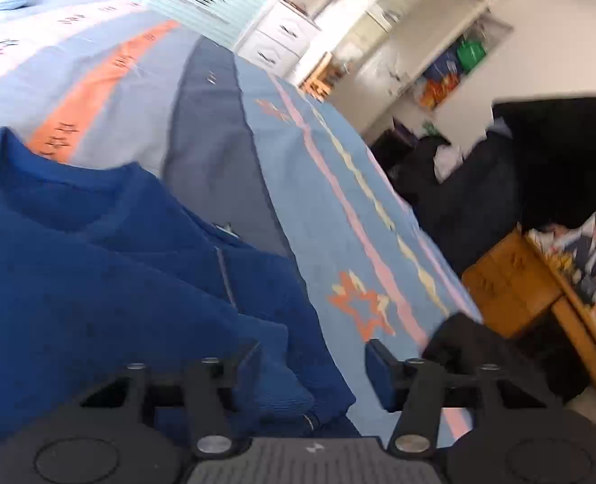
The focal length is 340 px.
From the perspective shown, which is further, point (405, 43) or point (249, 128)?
point (405, 43)

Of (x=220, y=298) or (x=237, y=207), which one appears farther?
(x=237, y=207)

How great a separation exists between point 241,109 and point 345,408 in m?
0.620

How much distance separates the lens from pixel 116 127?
1.087 ft

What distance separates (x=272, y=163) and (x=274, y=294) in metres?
0.319

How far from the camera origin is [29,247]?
153mm

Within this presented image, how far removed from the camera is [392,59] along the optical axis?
242.6 cm

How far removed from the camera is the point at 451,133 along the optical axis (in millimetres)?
2091

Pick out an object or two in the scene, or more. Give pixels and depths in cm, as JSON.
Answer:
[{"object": "blue knitted garment", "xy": [85, 271], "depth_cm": 17.3}, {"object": "wooden cabinet", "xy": [513, 289], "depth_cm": 107.9}]

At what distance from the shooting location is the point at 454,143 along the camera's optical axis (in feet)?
6.727

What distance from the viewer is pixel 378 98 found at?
7.840ft

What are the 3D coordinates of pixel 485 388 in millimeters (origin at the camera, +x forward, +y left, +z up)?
(71, -48, -37)

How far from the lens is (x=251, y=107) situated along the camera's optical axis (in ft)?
2.343

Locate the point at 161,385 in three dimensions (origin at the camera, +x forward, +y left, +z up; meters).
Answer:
(0.082, 0.039, -0.039)

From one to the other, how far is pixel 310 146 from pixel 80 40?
0.553 meters

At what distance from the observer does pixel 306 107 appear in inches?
42.60

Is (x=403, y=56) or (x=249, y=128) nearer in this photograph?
(x=249, y=128)

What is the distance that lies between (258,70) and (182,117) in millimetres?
844
